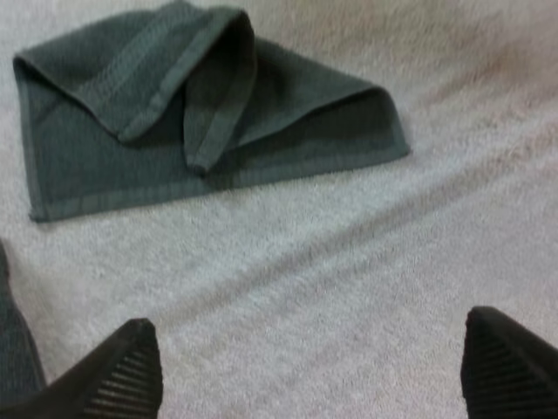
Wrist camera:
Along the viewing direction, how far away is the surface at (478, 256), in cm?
41.0 cm from the camera.
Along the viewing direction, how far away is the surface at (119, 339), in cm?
8.9 cm from the camera.
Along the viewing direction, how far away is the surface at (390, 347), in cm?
37.2 cm from the camera.
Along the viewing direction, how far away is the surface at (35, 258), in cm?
36.4 cm from the camera.
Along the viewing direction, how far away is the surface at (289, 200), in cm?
40.8 cm from the camera.
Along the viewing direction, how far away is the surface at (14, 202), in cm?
37.9 cm from the camera.
